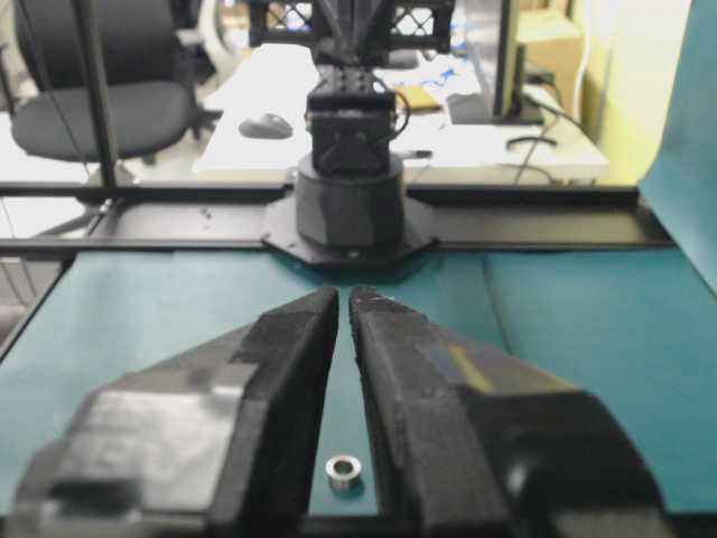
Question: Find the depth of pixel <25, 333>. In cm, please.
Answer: 53.4

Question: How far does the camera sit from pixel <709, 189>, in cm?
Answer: 60.4

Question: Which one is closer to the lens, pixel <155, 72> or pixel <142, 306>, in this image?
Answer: pixel <142, 306>

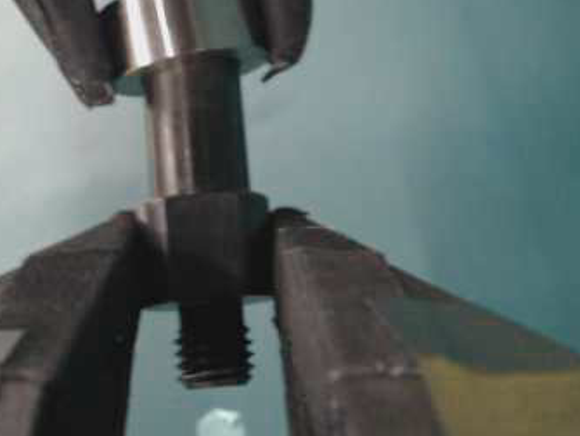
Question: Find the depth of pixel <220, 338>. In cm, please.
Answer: 15.5

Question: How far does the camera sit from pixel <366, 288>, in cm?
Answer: 10.9

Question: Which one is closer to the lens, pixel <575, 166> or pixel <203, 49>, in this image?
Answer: pixel <203, 49>

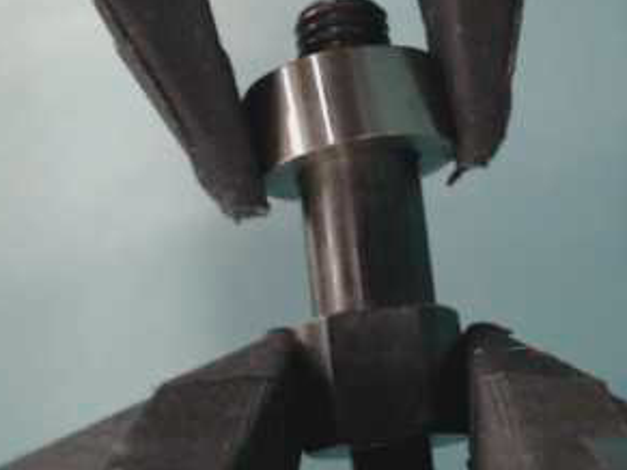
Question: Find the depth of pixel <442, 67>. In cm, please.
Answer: 16.5

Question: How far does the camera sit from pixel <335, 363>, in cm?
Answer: 15.3

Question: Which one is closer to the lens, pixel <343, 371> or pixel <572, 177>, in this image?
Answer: pixel <343, 371>

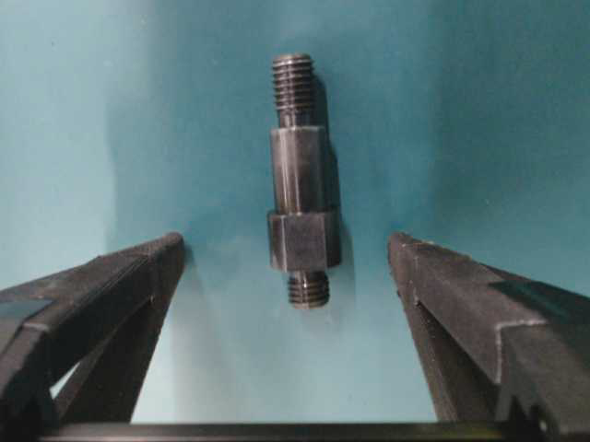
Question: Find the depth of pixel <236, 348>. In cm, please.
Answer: 18.3

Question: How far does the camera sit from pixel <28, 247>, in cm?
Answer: 17.9

